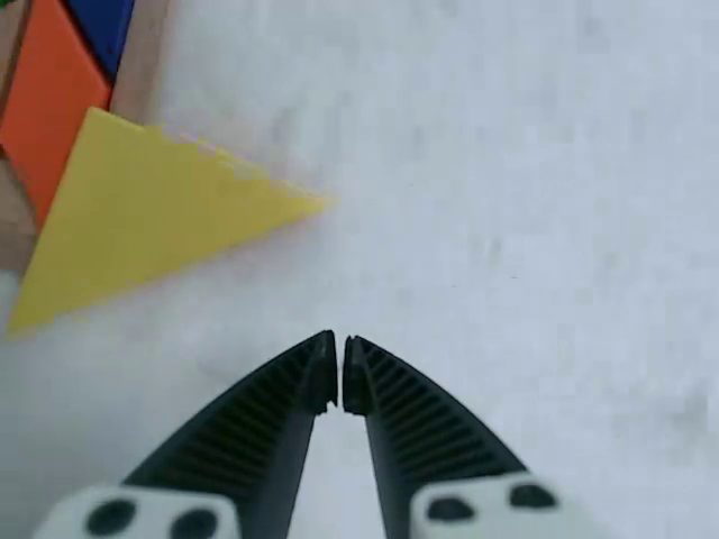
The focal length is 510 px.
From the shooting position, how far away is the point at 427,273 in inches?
6.33

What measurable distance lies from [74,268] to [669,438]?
198mm

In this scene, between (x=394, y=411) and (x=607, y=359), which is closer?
(x=394, y=411)

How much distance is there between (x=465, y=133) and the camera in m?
0.157

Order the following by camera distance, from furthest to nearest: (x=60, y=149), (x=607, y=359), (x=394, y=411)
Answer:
(x=607, y=359) → (x=60, y=149) → (x=394, y=411)

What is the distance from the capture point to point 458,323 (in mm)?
163

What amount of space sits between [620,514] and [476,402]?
64 millimetres

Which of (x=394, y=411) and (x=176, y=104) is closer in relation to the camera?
(x=394, y=411)

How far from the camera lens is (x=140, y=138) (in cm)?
14.6

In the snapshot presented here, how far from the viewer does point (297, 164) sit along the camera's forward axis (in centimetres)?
15.6

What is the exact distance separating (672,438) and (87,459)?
19.3 cm

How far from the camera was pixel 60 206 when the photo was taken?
5.84 inches

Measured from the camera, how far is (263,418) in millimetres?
98

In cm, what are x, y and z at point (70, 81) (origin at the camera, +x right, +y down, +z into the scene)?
(-8.5, -5.3, 14.3)

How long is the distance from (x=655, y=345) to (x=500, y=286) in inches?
2.14

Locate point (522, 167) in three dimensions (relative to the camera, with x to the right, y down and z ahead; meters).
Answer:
(0.047, -0.032, 0.158)

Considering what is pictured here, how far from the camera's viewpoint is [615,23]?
15.4 cm

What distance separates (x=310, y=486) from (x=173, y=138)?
0.390ft

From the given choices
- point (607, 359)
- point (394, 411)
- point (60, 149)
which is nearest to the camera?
point (394, 411)

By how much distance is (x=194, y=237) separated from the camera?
0.504ft

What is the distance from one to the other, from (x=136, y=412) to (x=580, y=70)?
0.176 meters

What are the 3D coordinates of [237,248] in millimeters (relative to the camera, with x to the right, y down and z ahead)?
(-42, -7, 158)
